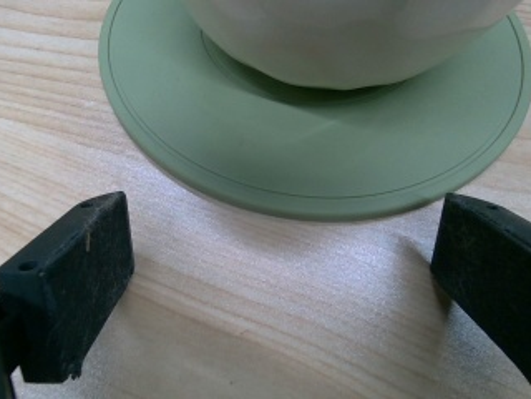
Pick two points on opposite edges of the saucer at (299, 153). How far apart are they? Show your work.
True size ~ 13.7 cm
Edge pixels: (112, 104), (521, 122)
Size in the image = sqrt((521 - 112)**2 + (122 - 104)**2) = 409 px
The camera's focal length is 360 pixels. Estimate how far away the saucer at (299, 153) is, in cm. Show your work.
Depth = focal length * true size / size in the image = 360 * 13.7 / 409 = 12.1 cm
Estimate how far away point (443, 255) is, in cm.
8.5
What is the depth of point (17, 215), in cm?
10.7
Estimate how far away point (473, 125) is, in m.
0.117
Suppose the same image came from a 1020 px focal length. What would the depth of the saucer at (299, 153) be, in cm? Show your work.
Depth = focal length * true size / size in the image = 1020 * 13.7 / 409 = 34.2 cm
